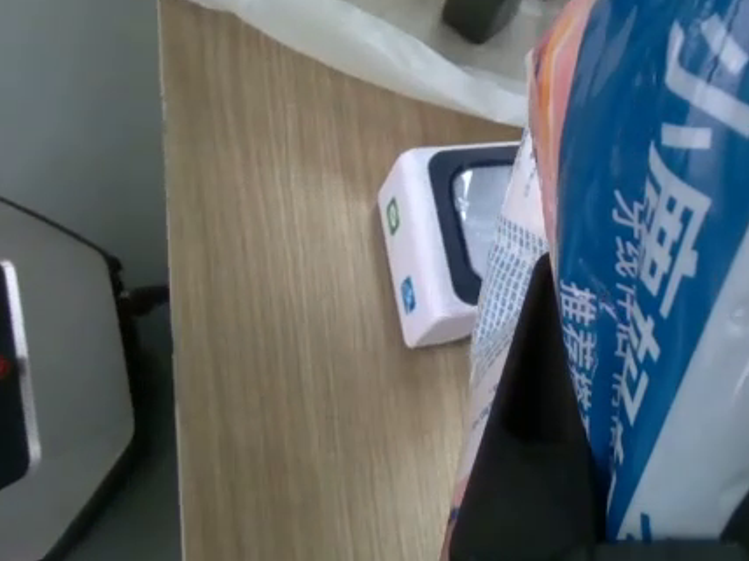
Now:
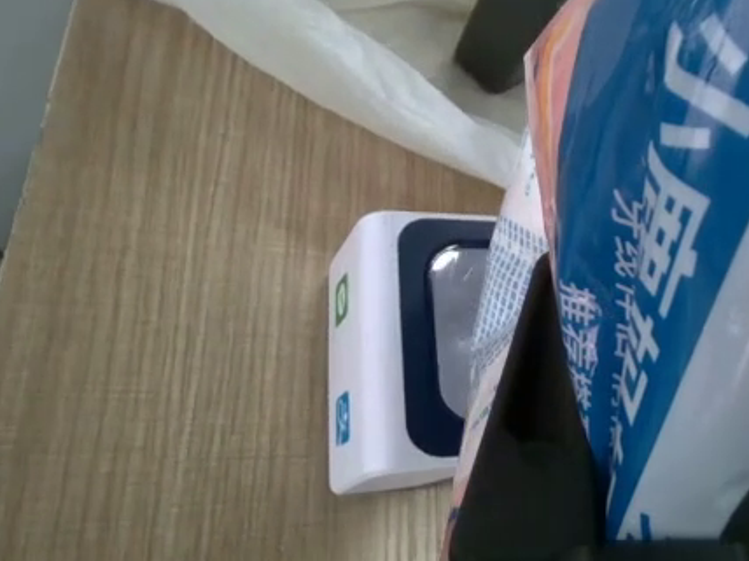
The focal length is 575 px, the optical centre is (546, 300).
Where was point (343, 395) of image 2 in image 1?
[406, 279]
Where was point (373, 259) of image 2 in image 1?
[412, 184]
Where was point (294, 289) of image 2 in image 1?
[356, 215]
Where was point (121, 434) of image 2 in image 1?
[266, 321]
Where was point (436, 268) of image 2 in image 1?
[457, 184]
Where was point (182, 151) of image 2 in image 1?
[258, 124]
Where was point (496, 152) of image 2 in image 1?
[486, 94]
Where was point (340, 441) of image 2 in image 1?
[408, 310]
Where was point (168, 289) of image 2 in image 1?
[273, 224]
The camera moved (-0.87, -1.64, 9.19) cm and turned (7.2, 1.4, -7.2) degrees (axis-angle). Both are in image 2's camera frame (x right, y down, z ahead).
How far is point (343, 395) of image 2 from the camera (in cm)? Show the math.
Match in image 1: (406, 279)
Lens distortion: small
Without the rotation = (406, 279) rotated by (-7.2, -1.4, 7.2) degrees = (390, 333)
Shift in y = 333 - 395 = -62 px
Pixels from centre = 333 - 300 = 33 px
Depth = (focal length * move down - pixels from centre * move ahead) / shift = (575 * (-1.64) - 33 * 9.19) / (-62) = (-943 - 303.27) / (-62) = -1246.27 / (-62) = 20.1 cm
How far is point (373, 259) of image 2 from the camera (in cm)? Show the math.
Match in image 1: (412, 184)
Lens distortion: small
Without the rotation = (412, 184) rotated by (-7.2, -1.4, 7.2) degrees = (411, 241)
Shift in x = 411 - 373 = 38 px
Pixels from centre = 411 - 546 = -135 px
Depth = (focal length * move right - pixels from centre * move ahead) / shift = (575 * (-0.87) - (-135) * 9.19) / 38 = (-500.25 - (-1240.65)) / 38 = 740.4 / 38 = 19.5 cm
